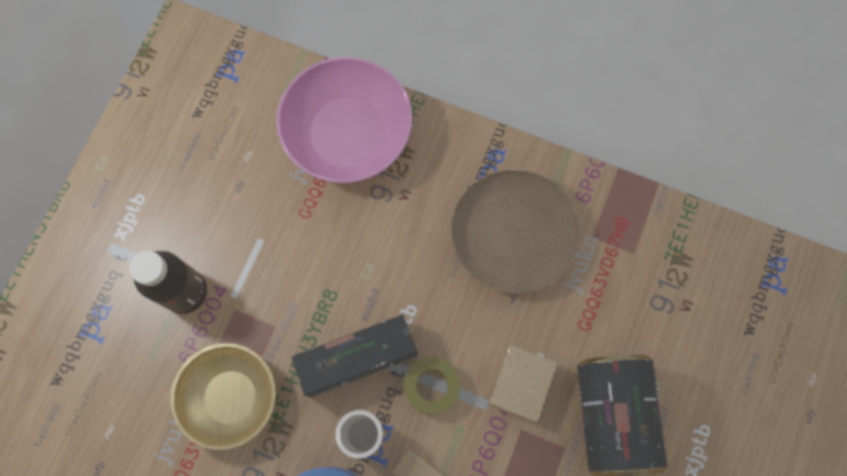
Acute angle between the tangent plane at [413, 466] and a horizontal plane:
0°
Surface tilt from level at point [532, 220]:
0°
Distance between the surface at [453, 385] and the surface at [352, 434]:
4.5 in
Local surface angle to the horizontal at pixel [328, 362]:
0°
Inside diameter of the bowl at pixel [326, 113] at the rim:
5.4 in
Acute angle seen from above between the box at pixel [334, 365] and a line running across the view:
21°
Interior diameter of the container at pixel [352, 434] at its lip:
1.4 in
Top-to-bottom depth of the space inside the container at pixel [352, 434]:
2.2 in
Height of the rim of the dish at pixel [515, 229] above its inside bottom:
0.7 in
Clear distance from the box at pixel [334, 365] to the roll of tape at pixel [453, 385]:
0.2 in
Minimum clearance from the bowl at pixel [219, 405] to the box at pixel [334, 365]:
1.0 in
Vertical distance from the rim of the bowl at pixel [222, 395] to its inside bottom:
1.1 in
